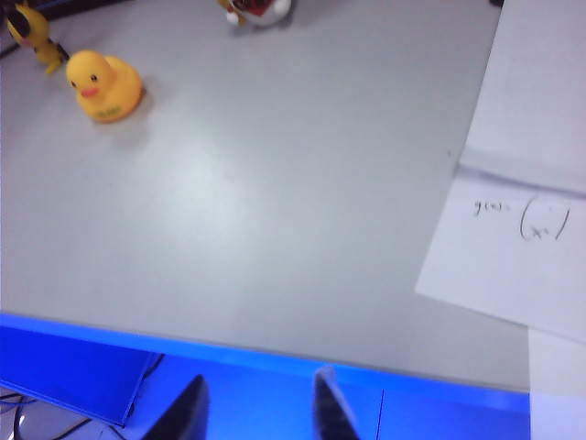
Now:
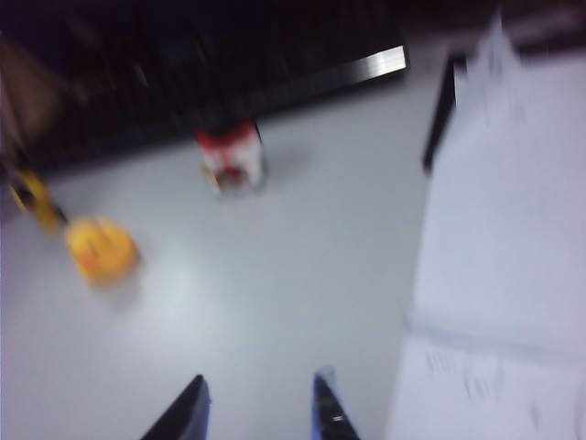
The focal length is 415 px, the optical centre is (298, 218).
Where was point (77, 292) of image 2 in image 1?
[80, 130]
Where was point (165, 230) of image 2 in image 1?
[174, 68]
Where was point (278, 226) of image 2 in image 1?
[305, 64]
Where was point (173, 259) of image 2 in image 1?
[184, 98]
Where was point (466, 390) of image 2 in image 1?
[520, 235]
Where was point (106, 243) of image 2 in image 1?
[107, 72]
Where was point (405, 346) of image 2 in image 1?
[449, 189]
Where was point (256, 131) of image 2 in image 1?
out of view
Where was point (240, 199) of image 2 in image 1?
[261, 34]
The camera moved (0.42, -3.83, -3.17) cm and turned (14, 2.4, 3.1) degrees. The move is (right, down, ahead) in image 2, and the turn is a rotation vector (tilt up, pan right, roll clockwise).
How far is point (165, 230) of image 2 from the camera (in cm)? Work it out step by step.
In image 1: (174, 68)
Lens distortion: small
With the camera's turn undone = (174, 68) rotated by (-14, -2.4, -3.1) degrees = (157, 181)
Disparity in y = 181 − 230 = -49 px
Pixels from centre = 181 − 218 = -37 px
Depth = (focal length × move down − pixels from centre × move ahead) ÷ disparity = (415 × (-3.83) − (-37) × (-3.17)) ÷ (-49) = (-1589.45 − 117.29) ÷ (-49) = -1706.74 ÷ (-49) = 34.8 cm
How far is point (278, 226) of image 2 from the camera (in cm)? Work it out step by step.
In image 1: (305, 64)
Lens distortion: small
With the camera's turn undone = (305, 64) rotated by (-14, -2.4, -3.1) degrees = (282, 172)
Disparity in y = 172 − 226 = -54 px
Pixels from centre = 172 − 218 = -46 px
Depth = (focal length × move down − pixels from centre × move ahead) ÷ disparity = (415 × (-3.83) − (-46) × (-3.17)) ÷ (-54) = (-1589.45 − 145.82) ÷ (-54) = -1735.27 ÷ (-54) = 32.1 cm
